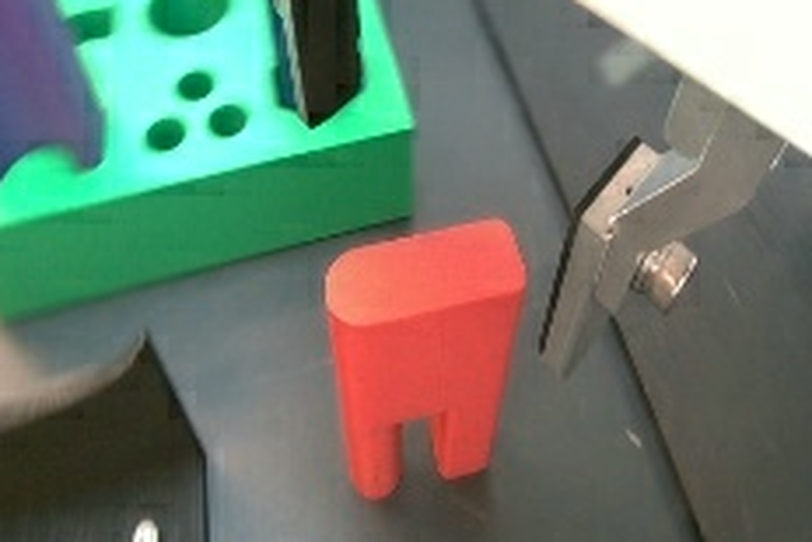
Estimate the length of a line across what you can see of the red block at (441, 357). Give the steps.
True span ~ 5.9 cm
Opposite edges: (339, 371), (509, 348)
Span in pixels = sqrt((509 - 339)**2 + (371 - 348)**2) = 172 px
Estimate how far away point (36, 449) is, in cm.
20.8
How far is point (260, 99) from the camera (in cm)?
29.2
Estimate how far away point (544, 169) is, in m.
0.341
